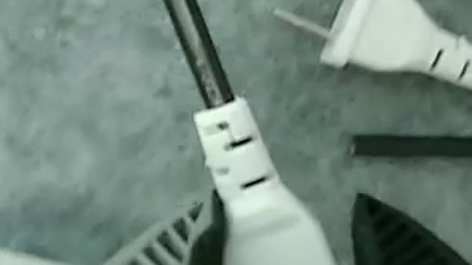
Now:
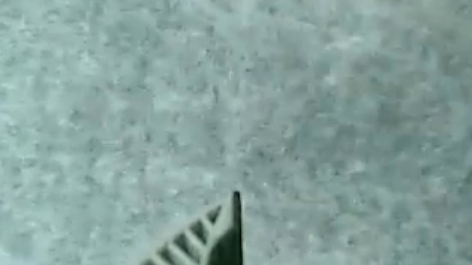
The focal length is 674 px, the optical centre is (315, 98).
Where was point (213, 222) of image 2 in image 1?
on the gripper
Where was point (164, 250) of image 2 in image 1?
on the gripper
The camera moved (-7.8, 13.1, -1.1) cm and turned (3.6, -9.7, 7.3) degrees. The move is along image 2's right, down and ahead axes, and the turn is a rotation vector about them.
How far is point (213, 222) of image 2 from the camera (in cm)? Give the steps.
In image 1: it moves with the camera, so can't triangulate
Depth by eye ≈ 11.6 cm
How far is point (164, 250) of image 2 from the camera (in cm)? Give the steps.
In image 1: it moves with the camera, so can't triangulate
Depth by eye ≈ 10.7 cm
